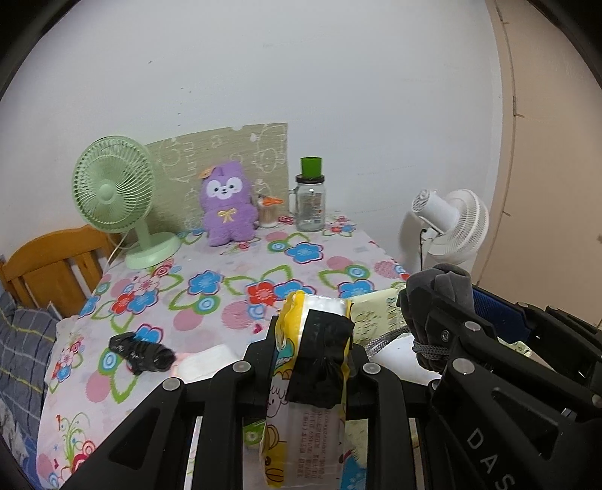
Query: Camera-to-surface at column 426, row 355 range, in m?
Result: About 0.102 metres
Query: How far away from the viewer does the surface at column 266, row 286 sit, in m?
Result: About 0.408 metres
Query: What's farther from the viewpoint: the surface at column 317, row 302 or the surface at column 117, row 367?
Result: The surface at column 117, row 367
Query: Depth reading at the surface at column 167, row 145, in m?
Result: About 0.497 metres
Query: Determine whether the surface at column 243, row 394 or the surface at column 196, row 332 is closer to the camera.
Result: The surface at column 243, row 394
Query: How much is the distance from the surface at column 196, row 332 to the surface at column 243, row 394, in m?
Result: About 0.292 metres
